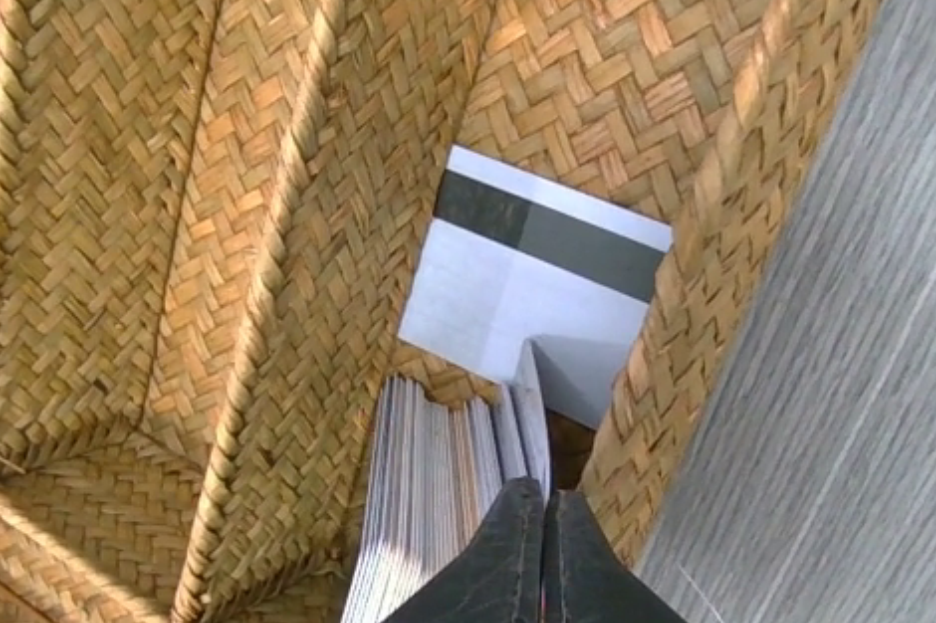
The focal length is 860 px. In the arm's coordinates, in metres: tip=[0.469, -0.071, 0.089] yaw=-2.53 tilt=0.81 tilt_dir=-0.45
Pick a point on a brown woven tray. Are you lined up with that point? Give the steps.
Brown woven tray: at (126, 128)
Where the gripper would land, going straight down: (683, 432)
Gap right in the image ≈ -0.147 m
Gap up in the image ≈ 0.076 m
Image right, in the arm's axes = (cos(yaw), sin(yaw)) = (cos(-2.53), sin(-2.53)) = (-0.819, -0.574)
Image up, in the arm's axes = (-sin(yaw), cos(yaw)) = (0.574, -0.819)
Move = gap right · image right + gap up · image up = -0.147 · (-0.819, -0.574) + 0.076 · (0.574, -0.819) = (0.164, 0.022) m
Target = tip + move = (0.469, -0.071) + (0.164, 0.022) = (0.633, -0.049) m
Length of the move = √(0.164² + 0.022²) = 0.165 m
Lined up (within 0.02 m)? 0.165 ≥ 0.02, so no
